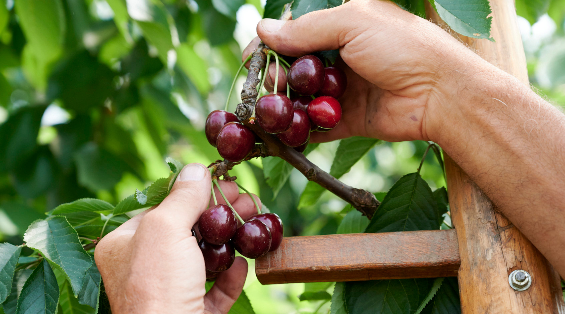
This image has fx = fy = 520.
Tell me the actual length of the cherry stem located at (236, 80).
Options: 0.041 metres | 0.009 metres | 0.019 metres
0.041 metres
What's the real length of the cluster of cherries located at (284, 111), longest dimension?
Options: 0.093 metres | 0.049 metres
0.093 metres
Of the cherry stem located at (236, 80) and the cluster of cherries located at (284, 111), which lies nearer to the camera?
Options: the cherry stem | the cluster of cherries
the cluster of cherries
How broad is the dark red cherry located at (217, 224) in metres?
0.023 metres
Depth estimate for the green leaf located at (60, 248), please.
Options: 0.313 metres | 0.623 metres
0.313 metres
